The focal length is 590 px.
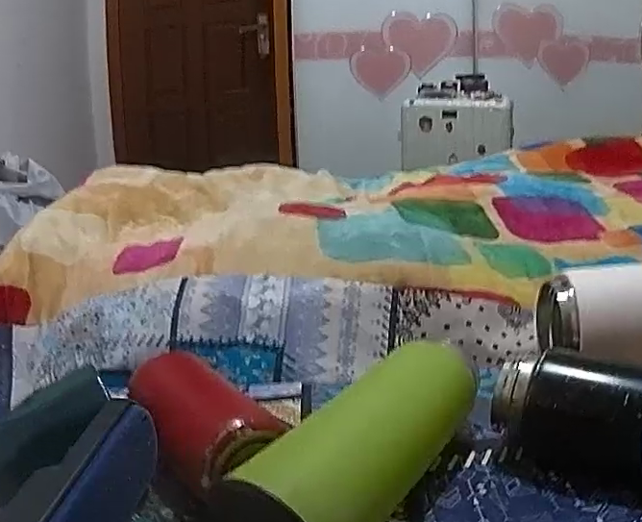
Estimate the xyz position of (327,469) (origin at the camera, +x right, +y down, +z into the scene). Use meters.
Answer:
(0.001, 0.089, 0.241)

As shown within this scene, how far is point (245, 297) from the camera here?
0.617 metres

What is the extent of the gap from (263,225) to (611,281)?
1.540 feet

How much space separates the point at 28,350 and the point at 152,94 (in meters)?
2.339

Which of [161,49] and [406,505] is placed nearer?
[406,505]

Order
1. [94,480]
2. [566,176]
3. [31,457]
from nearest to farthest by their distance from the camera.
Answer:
[94,480] < [31,457] < [566,176]

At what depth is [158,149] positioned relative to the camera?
2846 mm

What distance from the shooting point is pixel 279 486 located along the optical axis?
0.224 meters

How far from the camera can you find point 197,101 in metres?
2.763

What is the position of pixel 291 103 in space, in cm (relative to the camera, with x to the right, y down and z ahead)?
(-11.9, -59.8, 220.2)

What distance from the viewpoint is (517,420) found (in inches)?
11.78

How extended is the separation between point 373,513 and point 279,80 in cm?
206.5

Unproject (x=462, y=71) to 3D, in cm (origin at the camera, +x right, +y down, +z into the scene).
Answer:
(53.2, -72.6, 213.4)

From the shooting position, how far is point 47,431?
28.2 cm

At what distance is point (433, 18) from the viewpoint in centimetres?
207.8

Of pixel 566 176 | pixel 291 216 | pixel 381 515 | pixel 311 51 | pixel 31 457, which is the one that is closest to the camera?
pixel 381 515

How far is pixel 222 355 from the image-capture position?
23.16 inches

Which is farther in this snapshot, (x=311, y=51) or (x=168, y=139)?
(x=168, y=139)

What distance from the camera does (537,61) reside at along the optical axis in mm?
2101

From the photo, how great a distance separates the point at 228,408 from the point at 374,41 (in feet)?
6.698

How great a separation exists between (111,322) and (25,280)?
0.669ft

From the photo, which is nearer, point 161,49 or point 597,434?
point 597,434

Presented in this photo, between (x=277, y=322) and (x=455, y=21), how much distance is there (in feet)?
6.059
